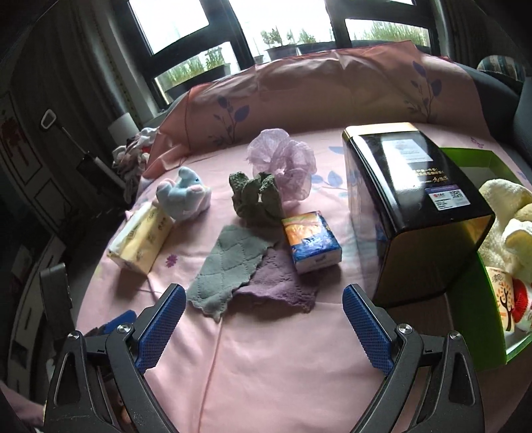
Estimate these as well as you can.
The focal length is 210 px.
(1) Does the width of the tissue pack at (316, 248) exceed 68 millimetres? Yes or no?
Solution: No
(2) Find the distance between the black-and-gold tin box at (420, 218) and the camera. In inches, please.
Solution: About 3.5 inches
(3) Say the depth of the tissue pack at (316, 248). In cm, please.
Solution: About 20.9 centimetres
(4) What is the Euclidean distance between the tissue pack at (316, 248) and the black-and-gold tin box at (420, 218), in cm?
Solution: About 12.7 centimetres
